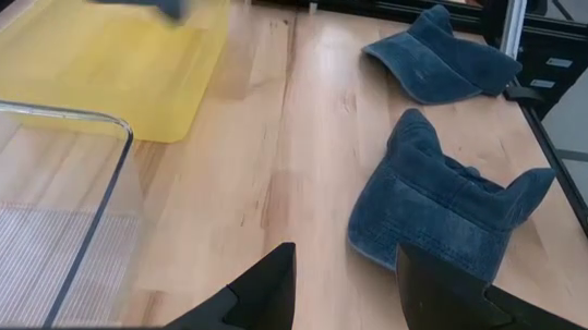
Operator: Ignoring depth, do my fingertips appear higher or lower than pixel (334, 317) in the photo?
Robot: higher
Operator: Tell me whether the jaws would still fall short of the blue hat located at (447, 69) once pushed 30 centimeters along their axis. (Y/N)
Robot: Y
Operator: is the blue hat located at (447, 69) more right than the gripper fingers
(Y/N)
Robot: Y
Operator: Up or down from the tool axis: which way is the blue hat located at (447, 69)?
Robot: up
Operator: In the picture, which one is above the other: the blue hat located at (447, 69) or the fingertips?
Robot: the blue hat located at (447, 69)
